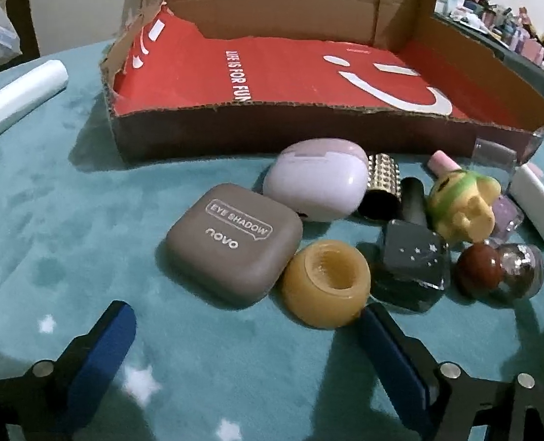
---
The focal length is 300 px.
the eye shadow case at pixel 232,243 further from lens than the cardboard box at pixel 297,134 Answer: No
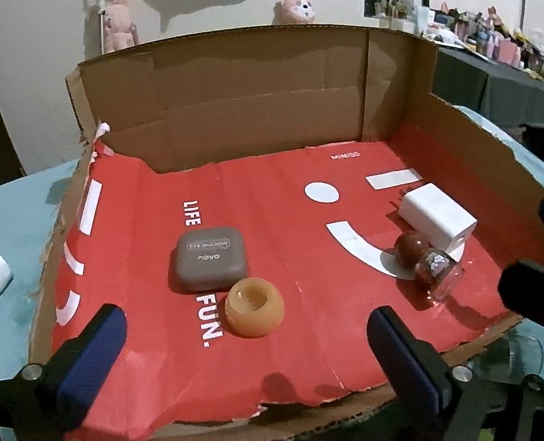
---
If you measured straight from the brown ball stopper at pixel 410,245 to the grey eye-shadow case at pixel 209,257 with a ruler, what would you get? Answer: Approximately 0.142 meters
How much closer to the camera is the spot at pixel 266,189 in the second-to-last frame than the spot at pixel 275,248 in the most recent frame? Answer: 0.079 meters
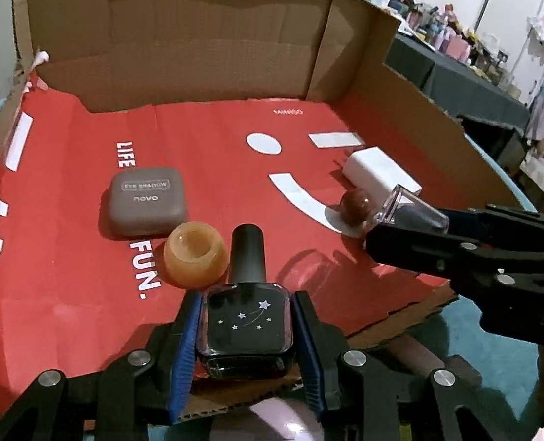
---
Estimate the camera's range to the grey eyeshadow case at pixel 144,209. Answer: Approximately 0.164 meters
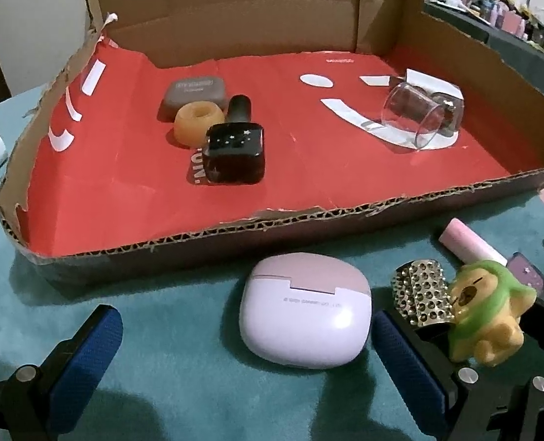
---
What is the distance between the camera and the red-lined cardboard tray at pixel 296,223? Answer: Approximately 0.107 meters
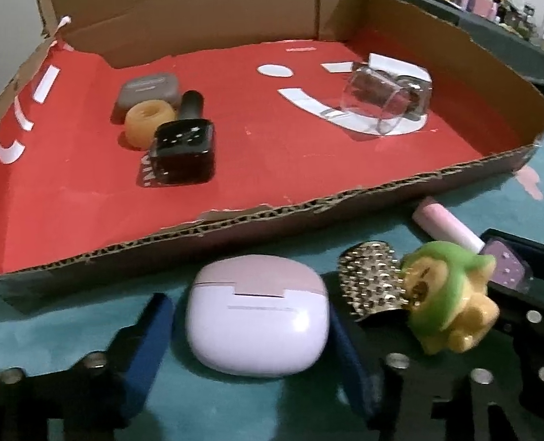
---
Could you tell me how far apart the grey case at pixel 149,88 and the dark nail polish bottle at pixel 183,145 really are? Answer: Approximately 0.086 meters
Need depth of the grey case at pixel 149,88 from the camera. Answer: Approximately 0.196 meters
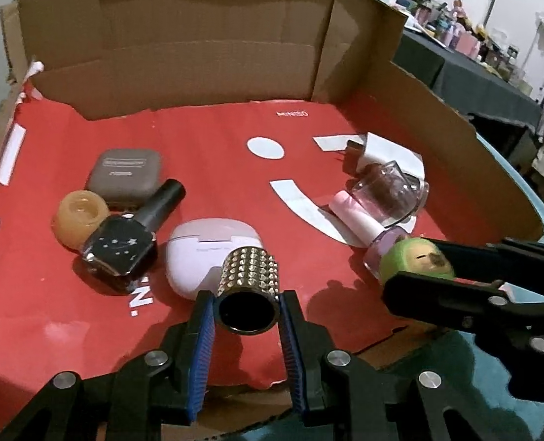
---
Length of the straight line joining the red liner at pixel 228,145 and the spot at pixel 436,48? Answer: Approximately 1.124 meters
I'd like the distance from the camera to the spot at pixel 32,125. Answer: Approximately 0.169 meters
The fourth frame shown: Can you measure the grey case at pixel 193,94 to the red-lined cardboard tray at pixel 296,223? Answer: Approximately 0.157 meters
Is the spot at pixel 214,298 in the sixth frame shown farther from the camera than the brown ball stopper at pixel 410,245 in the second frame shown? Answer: No
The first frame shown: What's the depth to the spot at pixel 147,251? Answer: Approximately 0.131 meters
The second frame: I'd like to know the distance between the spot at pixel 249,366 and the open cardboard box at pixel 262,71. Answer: Approximately 0.250 meters
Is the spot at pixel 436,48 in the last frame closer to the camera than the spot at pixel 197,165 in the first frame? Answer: No
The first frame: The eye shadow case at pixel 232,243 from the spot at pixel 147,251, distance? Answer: Approximately 0.043 meters
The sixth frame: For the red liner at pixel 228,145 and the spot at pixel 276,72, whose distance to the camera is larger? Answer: The spot at pixel 276,72
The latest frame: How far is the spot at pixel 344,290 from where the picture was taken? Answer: Approximately 0.179 meters
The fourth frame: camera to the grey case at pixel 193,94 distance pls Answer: Approximately 0.210 meters
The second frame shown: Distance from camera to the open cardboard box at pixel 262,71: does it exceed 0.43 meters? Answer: No
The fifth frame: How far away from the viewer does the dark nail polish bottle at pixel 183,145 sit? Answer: Approximately 0.150 meters
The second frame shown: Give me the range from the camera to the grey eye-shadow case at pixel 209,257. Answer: Approximately 0.199 meters
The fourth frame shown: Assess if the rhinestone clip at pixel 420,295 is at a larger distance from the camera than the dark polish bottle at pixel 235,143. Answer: No
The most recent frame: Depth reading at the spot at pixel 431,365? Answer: Approximately 0.158 meters
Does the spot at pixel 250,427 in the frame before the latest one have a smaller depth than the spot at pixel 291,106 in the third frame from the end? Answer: Yes
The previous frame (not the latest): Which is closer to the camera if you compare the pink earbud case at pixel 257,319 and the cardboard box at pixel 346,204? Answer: The pink earbud case
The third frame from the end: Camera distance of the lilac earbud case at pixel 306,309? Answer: Approximately 0.101 meters
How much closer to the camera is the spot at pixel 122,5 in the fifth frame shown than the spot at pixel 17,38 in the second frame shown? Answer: 0.551 meters
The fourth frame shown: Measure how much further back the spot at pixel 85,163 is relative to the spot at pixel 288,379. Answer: Approximately 0.041 meters
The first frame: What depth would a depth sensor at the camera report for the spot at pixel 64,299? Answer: Approximately 0.108 meters
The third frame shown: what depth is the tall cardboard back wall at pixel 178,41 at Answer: Approximately 0.231 meters
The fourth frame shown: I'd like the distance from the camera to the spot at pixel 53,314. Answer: Approximately 0.115 meters
